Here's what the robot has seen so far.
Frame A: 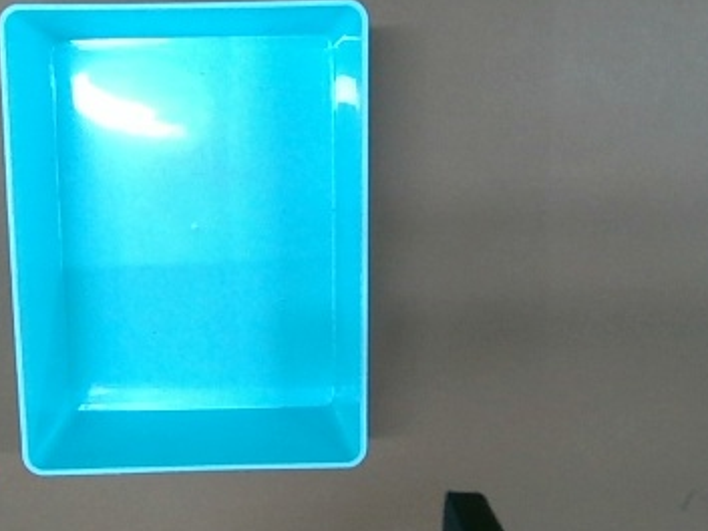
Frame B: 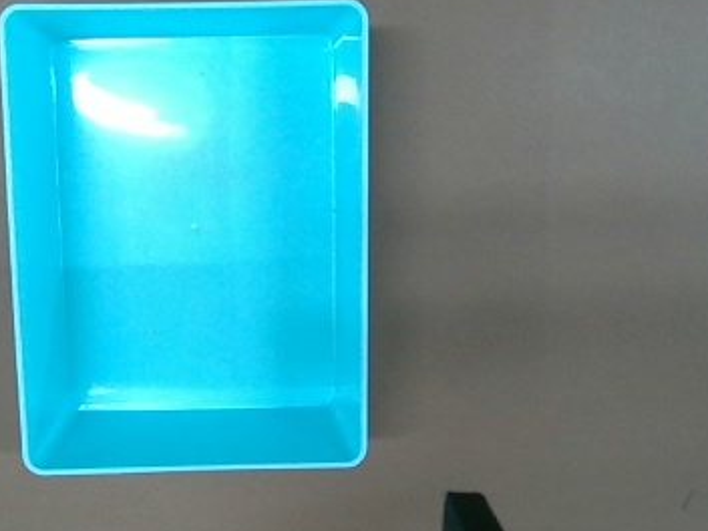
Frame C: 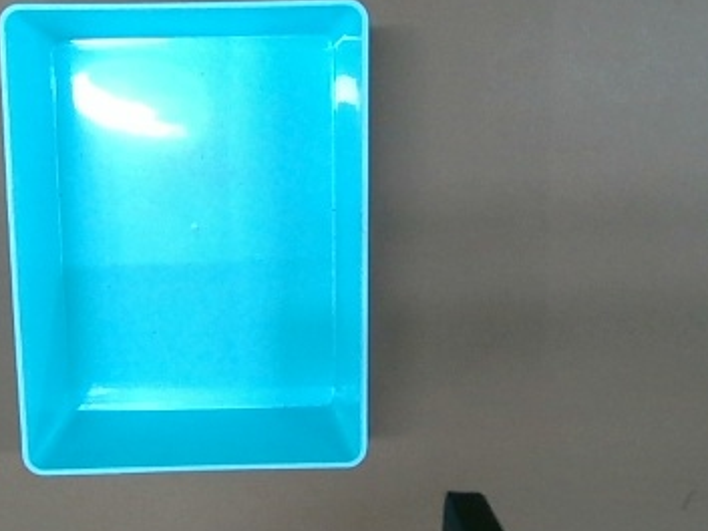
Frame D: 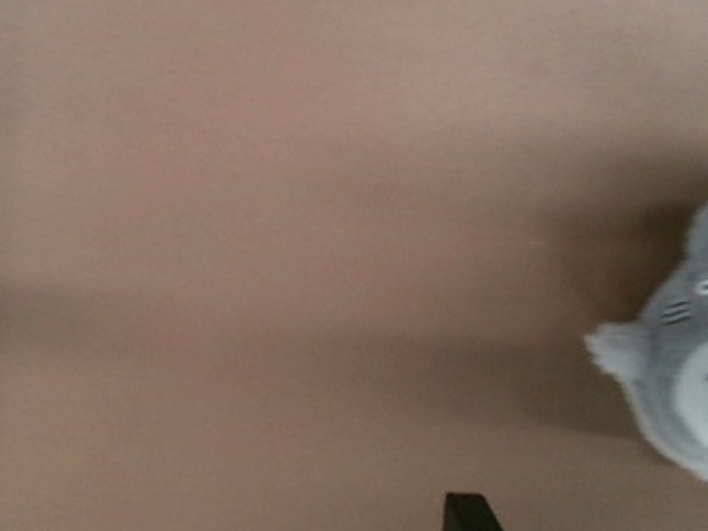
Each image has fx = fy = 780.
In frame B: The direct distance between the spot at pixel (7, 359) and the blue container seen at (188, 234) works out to 0.180 m.
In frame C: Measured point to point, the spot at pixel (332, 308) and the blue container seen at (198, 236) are 0.125 m apart.
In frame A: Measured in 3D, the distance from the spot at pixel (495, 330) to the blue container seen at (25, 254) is 0.378 m.
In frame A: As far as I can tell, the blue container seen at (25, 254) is 0.516 m from the camera.
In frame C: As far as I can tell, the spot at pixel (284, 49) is 0.602 m from the camera.
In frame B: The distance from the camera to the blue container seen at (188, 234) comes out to 0.614 m.
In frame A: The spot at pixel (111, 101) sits 0.587 m from the camera.
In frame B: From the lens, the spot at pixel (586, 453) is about 0.694 m away.
